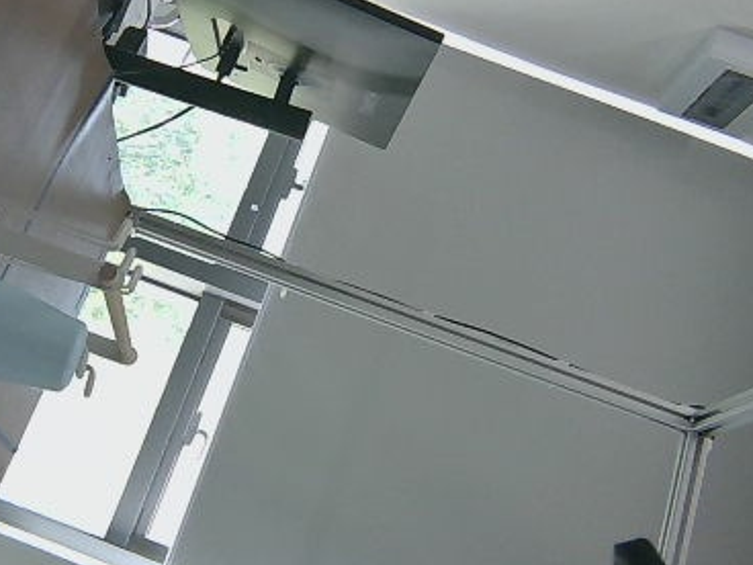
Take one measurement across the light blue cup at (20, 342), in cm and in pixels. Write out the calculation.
Actual size ≈ 6.8 cm
Endpoints: (7, 380), (37, 297)
Apparent size = sqrt((37 - 7)^2 + (380 - 297)^2) = 88 px
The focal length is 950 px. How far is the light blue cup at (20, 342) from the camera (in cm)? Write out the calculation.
Depth = focal length * actual size / apparent size = 950 * 6.8 / 88 = 73.4 cm
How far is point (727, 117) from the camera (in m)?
2.57
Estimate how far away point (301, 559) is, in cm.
244.9
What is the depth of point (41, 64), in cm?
89.1
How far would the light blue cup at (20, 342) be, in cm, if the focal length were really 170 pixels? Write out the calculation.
Depth = focal length * actual size / apparent size = 170 * 6.8 / 88 = 13.1 cm
